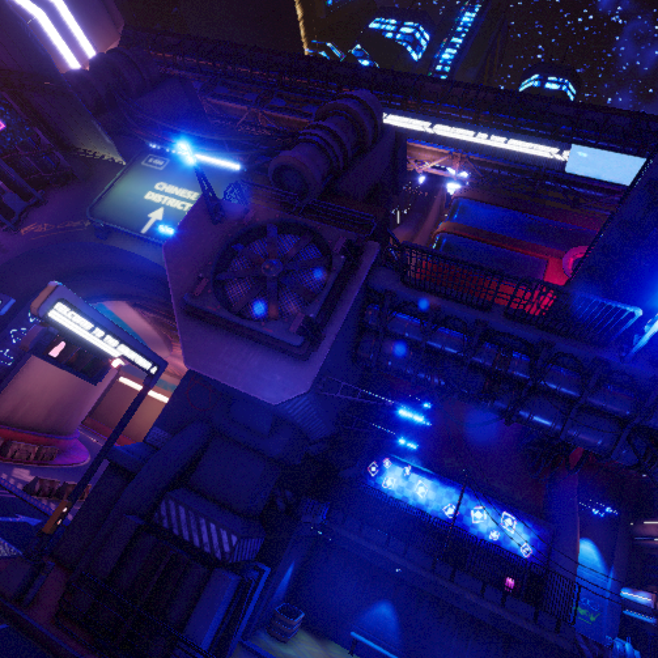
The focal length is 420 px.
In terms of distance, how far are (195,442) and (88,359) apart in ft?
20.5

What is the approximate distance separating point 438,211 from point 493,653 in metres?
56.1

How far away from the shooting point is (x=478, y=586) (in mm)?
20833

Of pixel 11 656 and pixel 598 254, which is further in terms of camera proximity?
pixel 598 254

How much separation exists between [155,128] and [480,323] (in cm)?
2477

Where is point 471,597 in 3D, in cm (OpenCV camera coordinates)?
(696, 1292, 2066)

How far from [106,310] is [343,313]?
22.8m

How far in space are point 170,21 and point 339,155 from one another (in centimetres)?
8116

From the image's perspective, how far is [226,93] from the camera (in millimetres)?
49989

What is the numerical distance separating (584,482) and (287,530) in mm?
27635

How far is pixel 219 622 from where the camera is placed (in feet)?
40.8

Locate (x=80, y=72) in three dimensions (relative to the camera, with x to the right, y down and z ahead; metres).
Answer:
(-14.82, -15.41, 25.14)

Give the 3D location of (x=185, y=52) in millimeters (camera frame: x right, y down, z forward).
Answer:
(-18463, -35698, 53217)

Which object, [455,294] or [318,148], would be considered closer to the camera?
[455,294]

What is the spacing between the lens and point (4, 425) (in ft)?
91.0

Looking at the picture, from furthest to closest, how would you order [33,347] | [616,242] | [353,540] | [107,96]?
[107,96], [353,540], [616,242], [33,347]

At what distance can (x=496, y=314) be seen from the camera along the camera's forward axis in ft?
41.4

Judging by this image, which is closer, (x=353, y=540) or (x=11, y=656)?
(x=11, y=656)

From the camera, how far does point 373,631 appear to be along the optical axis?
2078cm

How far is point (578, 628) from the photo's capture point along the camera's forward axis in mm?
29635

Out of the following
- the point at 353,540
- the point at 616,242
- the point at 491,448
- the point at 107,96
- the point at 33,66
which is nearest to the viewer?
the point at 616,242

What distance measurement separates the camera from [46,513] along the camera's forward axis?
20.4m

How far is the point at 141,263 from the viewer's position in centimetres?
2294
